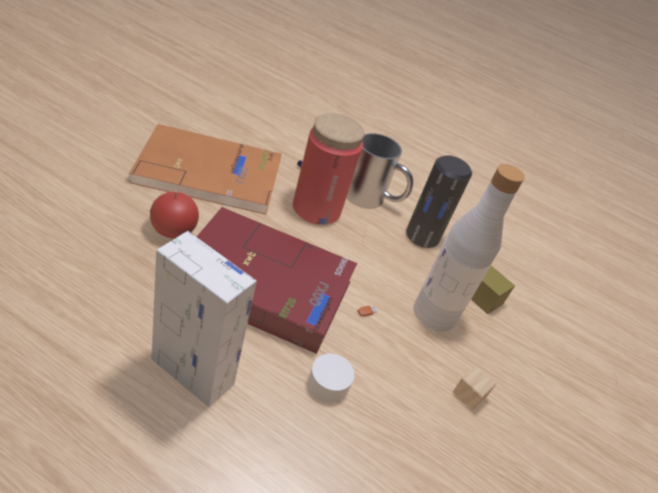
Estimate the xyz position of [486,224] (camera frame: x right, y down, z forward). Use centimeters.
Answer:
(17.2, -2.4, 64.3)

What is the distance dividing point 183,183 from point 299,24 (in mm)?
686

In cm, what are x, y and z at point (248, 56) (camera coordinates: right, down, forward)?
(-15.9, -37.8, 117.1)

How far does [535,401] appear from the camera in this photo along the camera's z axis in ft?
2.30

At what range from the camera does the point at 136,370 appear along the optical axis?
0.61 meters

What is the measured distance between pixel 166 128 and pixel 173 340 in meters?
0.43

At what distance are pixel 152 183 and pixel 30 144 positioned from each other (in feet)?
0.61

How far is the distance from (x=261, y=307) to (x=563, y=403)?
381mm

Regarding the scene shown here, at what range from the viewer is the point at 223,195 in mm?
820

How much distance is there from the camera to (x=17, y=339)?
23.80 inches

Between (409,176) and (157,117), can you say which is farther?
(157,117)

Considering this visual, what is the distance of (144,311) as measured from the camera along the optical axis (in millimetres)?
666

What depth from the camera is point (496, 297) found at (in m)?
0.77

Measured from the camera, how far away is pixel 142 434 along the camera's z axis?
0.56 m

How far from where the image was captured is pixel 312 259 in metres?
0.74

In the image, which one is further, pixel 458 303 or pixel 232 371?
pixel 458 303

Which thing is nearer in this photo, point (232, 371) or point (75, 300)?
point (232, 371)

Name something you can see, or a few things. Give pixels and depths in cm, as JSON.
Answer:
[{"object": "book", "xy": [207, 168], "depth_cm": 85.1}, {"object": "box", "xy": [199, 316], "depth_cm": 52.5}, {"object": "block", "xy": [493, 291], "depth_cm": 77.1}]
